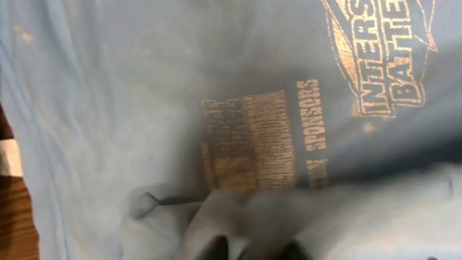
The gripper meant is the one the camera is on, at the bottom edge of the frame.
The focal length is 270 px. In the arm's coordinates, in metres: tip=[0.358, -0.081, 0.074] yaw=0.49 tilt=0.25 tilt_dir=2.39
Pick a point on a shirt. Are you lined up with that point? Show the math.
Shirt: at (155, 100)
Where the gripper would land: (266, 177)
Gap right in the image ≈ -0.069 m
Gap up in the image ≈ 0.048 m
Image right, in the arm's axes = (cos(yaw), sin(yaw)) = (cos(0.49), sin(0.49)) = (0.882, 0.471)
Image up, in the arm's axes = (-sin(yaw), cos(yaw)) = (-0.471, 0.882)
Move = gap right × image right + gap up × image up = -0.069 × (0.882, 0.471) + 0.048 × (-0.471, 0.882) = (-0.083, 0.010) m
New position = tip + move = (0.358, -0.081) + (-0.083, 0.010) = (0.275, -0.071) m
Length of the move = √((-0.083)² + 0.010²) = 0.084 m
Lined up (within 0.02 m)? 0.084 ≥ 0.02, so no
